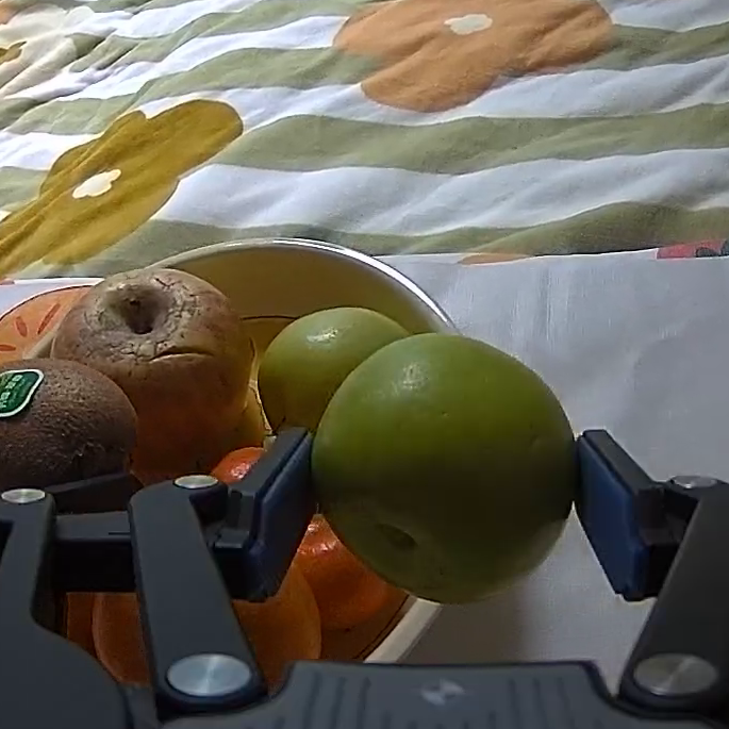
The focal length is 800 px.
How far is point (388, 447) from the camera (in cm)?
12.3
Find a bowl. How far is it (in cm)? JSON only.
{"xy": [277, 282], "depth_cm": 31.0}
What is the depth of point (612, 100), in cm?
68.1
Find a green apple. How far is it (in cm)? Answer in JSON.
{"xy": [442, 460], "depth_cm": 12.1}
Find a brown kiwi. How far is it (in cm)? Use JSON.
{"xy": [40, 421], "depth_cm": 17.9}
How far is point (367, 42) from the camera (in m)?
0.820
